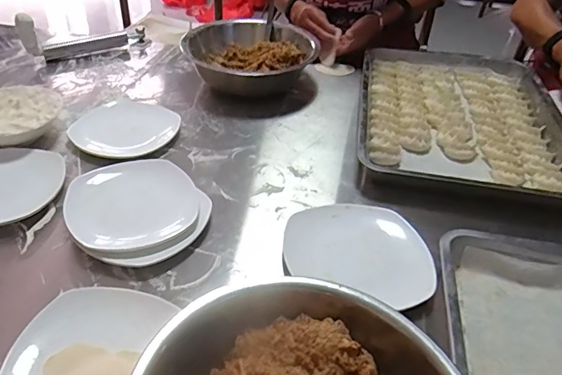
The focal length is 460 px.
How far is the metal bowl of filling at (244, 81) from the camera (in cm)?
97.9
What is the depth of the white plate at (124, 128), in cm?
82.7
